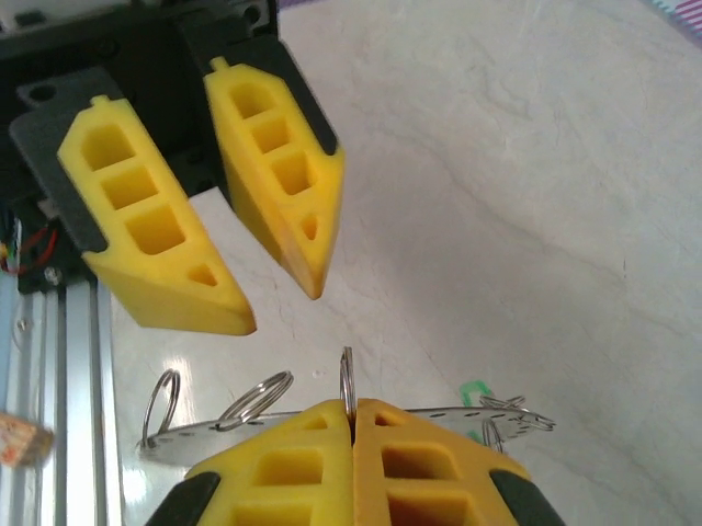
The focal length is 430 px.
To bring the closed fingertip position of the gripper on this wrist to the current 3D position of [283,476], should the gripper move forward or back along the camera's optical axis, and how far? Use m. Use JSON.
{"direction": "back", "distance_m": 0.020}

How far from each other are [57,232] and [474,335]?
0.403 metres

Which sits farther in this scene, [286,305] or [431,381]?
[286,305]

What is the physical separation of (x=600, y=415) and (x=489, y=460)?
31.5 centimetres

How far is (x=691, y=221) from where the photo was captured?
15.46 inches

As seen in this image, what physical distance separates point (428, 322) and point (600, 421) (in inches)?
5.70

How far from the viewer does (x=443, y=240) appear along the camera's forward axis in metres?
0.402

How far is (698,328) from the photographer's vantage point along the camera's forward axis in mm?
345

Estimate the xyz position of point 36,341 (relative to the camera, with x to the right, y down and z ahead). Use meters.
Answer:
(-0.275, 0.068, 0.379)

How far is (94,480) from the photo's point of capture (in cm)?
32.0

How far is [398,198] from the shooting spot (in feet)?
1.408

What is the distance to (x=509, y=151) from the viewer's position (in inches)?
17.67

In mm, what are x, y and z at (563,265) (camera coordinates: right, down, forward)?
(193, 1, 381)

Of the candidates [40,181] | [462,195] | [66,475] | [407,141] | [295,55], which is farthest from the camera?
[295,55]

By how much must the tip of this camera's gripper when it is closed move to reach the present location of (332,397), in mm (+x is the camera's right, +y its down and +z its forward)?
(-12, 69, 246)

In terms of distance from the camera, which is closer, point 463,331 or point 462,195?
point 463,331

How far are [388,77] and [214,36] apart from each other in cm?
44.1

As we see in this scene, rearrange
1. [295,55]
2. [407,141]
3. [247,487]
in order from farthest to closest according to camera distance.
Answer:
[295,55] → [407,141] → [247,487]

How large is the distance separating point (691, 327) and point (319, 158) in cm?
37.7

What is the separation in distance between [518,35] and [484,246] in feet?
1.057

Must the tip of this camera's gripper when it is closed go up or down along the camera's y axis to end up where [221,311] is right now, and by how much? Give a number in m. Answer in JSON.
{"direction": "up", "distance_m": 0.024}

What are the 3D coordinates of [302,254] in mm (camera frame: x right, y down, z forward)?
(-11, -2, 109)

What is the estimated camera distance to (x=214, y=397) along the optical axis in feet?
1.134

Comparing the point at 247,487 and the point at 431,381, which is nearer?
the point at 247,487

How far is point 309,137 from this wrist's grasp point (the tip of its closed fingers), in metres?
0.074

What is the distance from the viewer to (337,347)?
14.13 inches

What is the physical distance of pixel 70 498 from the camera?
1.035 ft
